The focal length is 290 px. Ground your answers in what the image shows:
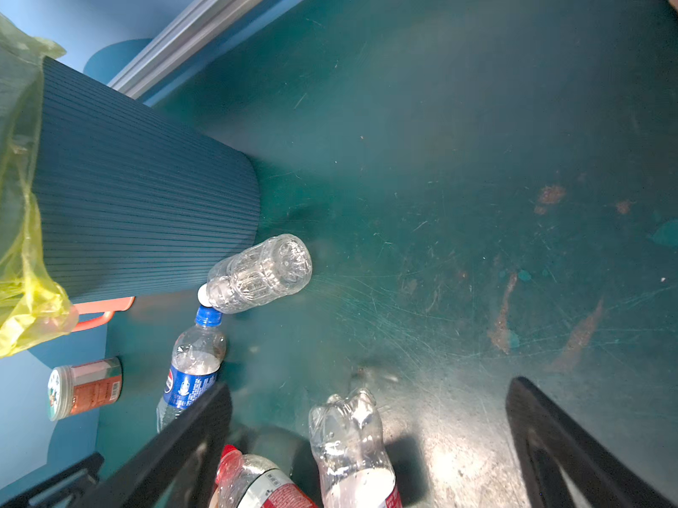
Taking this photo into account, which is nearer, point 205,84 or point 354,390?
point 354,390

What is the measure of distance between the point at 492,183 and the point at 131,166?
1.040 ft

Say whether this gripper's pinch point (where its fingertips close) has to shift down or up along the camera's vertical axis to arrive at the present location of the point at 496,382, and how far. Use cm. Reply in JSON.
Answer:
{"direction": "down", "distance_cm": 4.7}

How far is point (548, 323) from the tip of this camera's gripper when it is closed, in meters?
0.176

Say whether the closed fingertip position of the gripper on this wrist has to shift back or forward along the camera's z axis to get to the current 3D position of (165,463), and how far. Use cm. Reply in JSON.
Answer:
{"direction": "back", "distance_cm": 2.2}

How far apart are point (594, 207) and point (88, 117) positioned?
0.395m

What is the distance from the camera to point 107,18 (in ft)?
1.382

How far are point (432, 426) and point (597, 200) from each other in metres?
0.205

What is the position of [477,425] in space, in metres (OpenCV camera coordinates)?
(0.109, 0.124, 0.223)

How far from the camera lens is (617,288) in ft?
0.575

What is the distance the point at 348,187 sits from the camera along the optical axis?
309 mm

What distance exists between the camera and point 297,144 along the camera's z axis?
1.180 ft

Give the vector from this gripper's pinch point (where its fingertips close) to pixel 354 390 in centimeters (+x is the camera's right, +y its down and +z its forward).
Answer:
(1.1, 8.0, 19.0)

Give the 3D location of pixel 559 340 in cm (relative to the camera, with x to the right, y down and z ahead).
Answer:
(15.5, 5.6, 19.3)

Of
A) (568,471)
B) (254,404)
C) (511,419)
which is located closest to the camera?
(568,471)

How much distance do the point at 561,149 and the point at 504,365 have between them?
15.7 cm

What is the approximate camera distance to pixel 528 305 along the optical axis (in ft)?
0.673

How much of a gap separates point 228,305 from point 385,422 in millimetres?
203

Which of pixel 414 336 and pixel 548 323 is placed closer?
pixel 548 323

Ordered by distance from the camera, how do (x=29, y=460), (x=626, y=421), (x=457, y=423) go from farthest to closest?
(x=29, y=460) > (x=457, y=423) > (x=626, y=421)

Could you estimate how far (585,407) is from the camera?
0.184m

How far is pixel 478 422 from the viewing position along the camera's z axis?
0.223 m

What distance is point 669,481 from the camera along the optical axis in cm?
16.1

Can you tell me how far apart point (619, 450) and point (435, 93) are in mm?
282

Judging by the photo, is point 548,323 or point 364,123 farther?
point 364,123

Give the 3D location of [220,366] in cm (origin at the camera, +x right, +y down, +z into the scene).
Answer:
(-16.4, 14.6, 42.5)

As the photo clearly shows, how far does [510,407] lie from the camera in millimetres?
93
